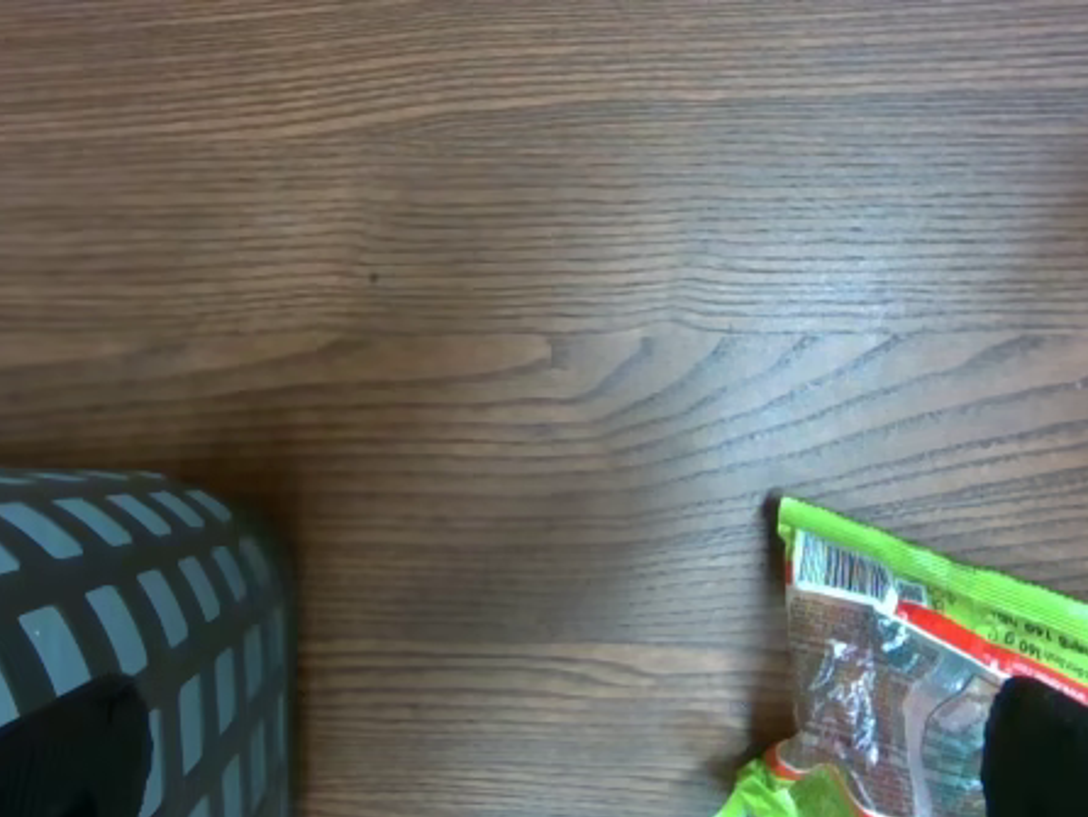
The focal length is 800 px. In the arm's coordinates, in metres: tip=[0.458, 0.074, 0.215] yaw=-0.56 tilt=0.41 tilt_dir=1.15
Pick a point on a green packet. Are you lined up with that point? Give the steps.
Green packet: at (918, 625)
Where the gripper would land: (584, 499)
Gap right in the picture ≈ 0.118 m
Gap up in the picture ≈ -0.037 m
Picture right, in the arm's axes = (cos(yaw), sin(yaw)) = (cos(-0.56), sin(-0.56)) = (0.847, -0.531)
Picture up, in the arm's axes = (-sin(yaw), cos(yaw)) = (0.531, 0.847)
Move = gap right × picture right + gap up × picture up = 0.118 × (0.847, -0.531) + (-0.037) × (0.531, 0.847) = (0.080, -0.094) m
New position = tip + move = (0.458, 0.074) + (0.080, -0.094) = (0.538, -0.020) m
Distance to move = √(0.080² + (-0.094)²) = 0.123 m
Lined up (within 0.02 m)? 0.123 ≥ 0.02, so no
